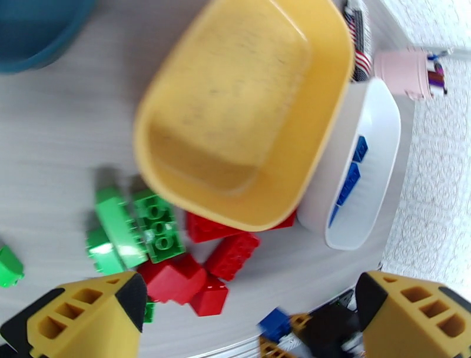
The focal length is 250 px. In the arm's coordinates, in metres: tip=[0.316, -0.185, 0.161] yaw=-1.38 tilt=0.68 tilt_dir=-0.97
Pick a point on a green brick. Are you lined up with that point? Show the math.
Green brick: at (156, 219)
Going straight down, the gripper lands at: (148, 202)
Offset right in the picture ≈ 0.005 m
Offset up in the picture ≈ -0.017 m
Picture right, in the arm's axes = (cos(yaw), sin(yaw)) = (cos(-1.38), sin(-1.38)) = (0.190, -0.982)
Picture up, in the arm's axes = (-sin(yaw), cos(yaw)) = (0.982, 0.190)
Move = offset right × picture right + offset up × picture up = 0.005 × (0.190, -0.982) + (-0.017) × (0.982, 0.190) = (-0.016, -0.008) m
Goal = tip + move = (0.316, -0.185) + (-0.016, -0.008) = (0.300, -0.193) m
Length of the move = √((-0.016)² + (-0.008)²) = 0.018 m
Lined up (within 0.02 m)? 0.018 < 0.02, so yes
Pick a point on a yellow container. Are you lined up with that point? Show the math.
Yellow container: at (238, 110)
Going straight down, the gripper lands at: (148, 202)
Offset right in the picture ≈ 0.099 m
Offset up in the picture ≈ 0.074 m
Picture right, in the arm's axes = (cos(yaw), sin(yaw)) = (cos(-1.38), sin(-1.38)) = (0.190, -0.982)
Picture up, in the arm's axes = (-sin(yaw), cos(yaw)) = (0.982, 0.190)
Move = offset right × picture right + offset up × picture up = 0.099 × (0.190, -0.982) + 0.074 × (0.982, 0.190) = (0.091, -0.083) m
Goal = tip + move = (0.316, -0.185) + (0.091, -0.083) = (0.407, -0.268) m
Length of the move = √(0.091² + (-0.083)²) = 0.123 m
Lined up (within 0.02 m)? 0.123 ≥ 0.02, so no
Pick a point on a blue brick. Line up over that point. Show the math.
Blue brick: at (275, 326)
Going straight down, the gripper lands at: (148, 202)
Offset right in the picture ≈ 0.088 m
Offset up in the picture ≈ -0.139 m
Picture right, in the arm's axes = (cos(yaw), sin(yaw)) = (cos(-1.38), sin(-1.38)) = (0.190, -0.982)
Picture up, in the arm's axes = (-sin(yaw), cos(yaw)) = (0.982, 0.190)
Move = offset right × picture right + offset up × picture up = 0.088 × (0.190, -0.982) + (-0.139) × (0.982, 0.190) = (-0.120, -0.113) m
Goal = tip + move = (0.316, -0.185) + (-0.120, -0.113) = (0.196, -0.298) m
Length of the move = √((-0.120)² + (-0.113)²) = 0.165 m
Lined up to begin with (within 0.02 m)? 0.165 ≥ 0.02, so no
